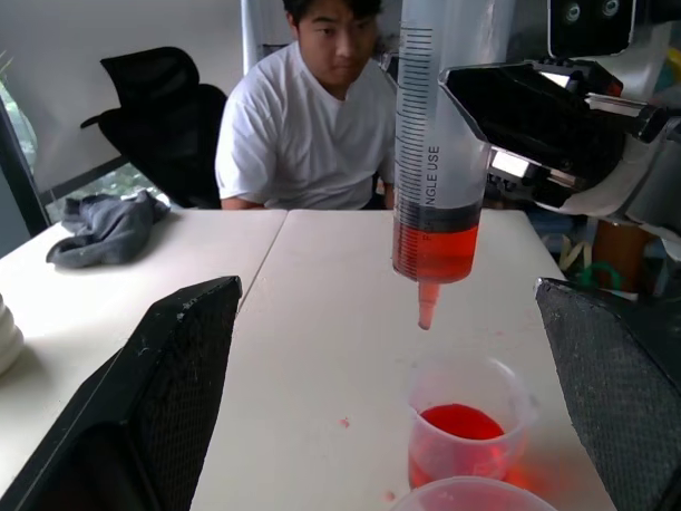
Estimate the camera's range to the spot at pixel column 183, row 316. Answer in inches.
Depth: 2.9 inches.
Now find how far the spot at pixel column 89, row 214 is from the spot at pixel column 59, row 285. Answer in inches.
They're about 5.4 inches apart.
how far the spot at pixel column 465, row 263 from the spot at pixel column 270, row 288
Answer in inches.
Estimated: 14.3 inches.
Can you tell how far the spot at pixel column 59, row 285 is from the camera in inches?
21.6 inches or so.
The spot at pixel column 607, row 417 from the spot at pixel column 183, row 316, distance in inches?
Roughly 2.9 inches.
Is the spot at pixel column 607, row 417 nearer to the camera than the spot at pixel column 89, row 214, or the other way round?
The spot at pixel column 607, row 417 is closer.
